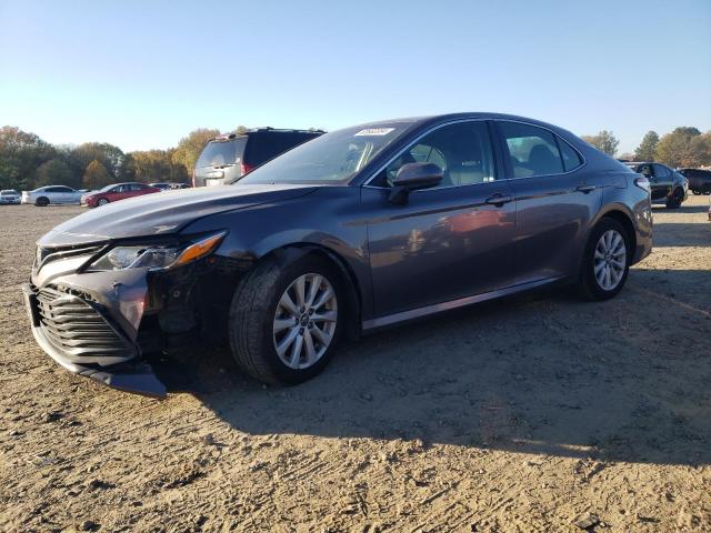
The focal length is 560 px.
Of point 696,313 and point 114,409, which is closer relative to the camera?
point 114,409

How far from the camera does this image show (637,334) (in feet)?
13.8

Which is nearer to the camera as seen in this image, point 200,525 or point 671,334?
point 200,525

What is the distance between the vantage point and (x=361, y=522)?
2.01 meters

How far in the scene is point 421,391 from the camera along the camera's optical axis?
3.18 meters

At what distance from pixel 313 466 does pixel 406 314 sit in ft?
4.98

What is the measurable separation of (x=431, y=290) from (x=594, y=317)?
1.72m

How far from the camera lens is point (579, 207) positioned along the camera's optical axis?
484 centimetres

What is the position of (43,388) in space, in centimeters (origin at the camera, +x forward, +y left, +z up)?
(331, 184, -72)

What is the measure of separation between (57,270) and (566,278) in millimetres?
3881

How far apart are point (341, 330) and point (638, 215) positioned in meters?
3.50

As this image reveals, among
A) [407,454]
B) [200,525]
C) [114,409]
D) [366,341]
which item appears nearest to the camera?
[200,525]

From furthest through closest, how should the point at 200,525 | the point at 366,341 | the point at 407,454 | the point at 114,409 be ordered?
the point at 366,341
the point at 114,409
the point at 407,454
the point at 200,525

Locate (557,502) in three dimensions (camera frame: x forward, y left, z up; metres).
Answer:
(2.13, -0.77, -0.90)

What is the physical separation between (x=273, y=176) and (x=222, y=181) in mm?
5216

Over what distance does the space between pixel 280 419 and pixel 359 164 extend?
1.80 metres

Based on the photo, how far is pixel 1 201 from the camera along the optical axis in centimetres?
4862

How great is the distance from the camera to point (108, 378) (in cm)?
275

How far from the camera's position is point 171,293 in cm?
286

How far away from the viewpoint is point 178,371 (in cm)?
304

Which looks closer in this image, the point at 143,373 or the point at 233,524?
the point at 233,524

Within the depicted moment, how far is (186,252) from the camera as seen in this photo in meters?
2.88

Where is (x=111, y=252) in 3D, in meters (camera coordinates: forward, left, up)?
(2.96, 1.28, 0.07)
